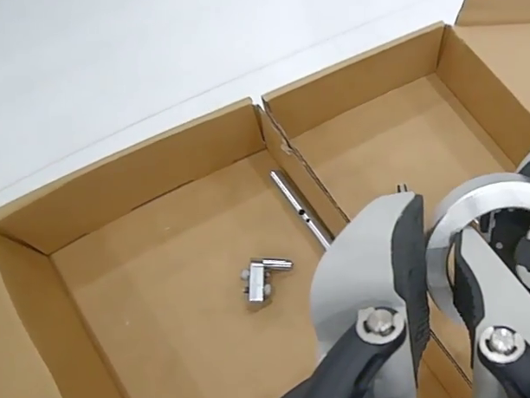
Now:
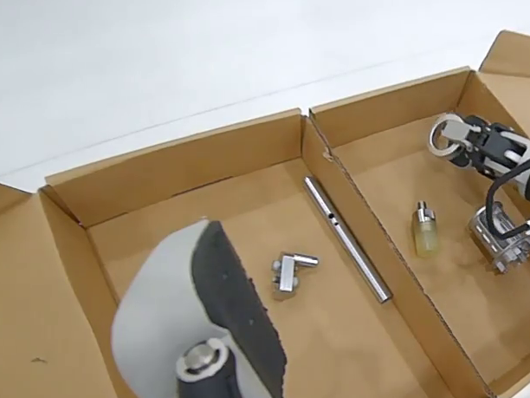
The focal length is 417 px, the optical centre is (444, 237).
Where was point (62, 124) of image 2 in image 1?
[59, 126]
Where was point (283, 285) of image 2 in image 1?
[253, 296]
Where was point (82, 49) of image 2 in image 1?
[67, 46]
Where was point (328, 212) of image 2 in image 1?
[298, 208]
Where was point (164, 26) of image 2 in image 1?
[145, 9]
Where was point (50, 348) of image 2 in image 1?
[13, 393]
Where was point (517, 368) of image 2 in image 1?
hidden
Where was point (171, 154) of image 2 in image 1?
[116, 169]
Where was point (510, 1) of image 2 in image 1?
out of view
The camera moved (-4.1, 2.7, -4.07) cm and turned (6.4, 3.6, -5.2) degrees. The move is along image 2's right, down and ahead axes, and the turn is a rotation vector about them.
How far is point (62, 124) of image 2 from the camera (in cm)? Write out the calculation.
In image 1: (59, 126)
Lens distortion: too large to triangulate
Estimated depth ≈ 103.5 cm
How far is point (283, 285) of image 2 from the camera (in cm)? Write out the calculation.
In image 1: (253, 296)
Lens distortion: small
With the camera's turn undone = (253, 296) rotated by (-6.4, -3.6, 5.2) degrees = (209, 327)
Disparity in x = 209 − 283 = -74 px
Pixels from centre = 209 − 444 = -235 px
Depth = (focal length × move right − pixels from centre × move ahead) ÷ disparity = (417 × (-4.1) − (-235) × (-4.07)) ÷ (-74) = (-1709.7 − 956.45) ÷ (-74) = -2666.15 ÷ (-74) = 36.0 cm
